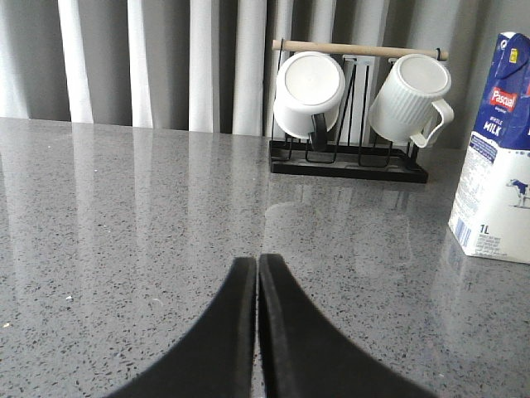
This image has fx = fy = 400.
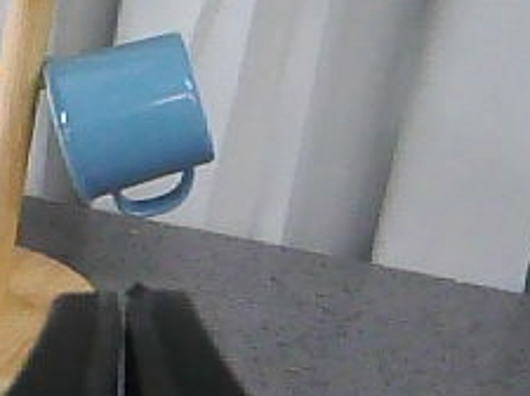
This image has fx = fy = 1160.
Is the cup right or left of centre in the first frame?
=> right
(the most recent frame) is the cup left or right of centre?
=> left
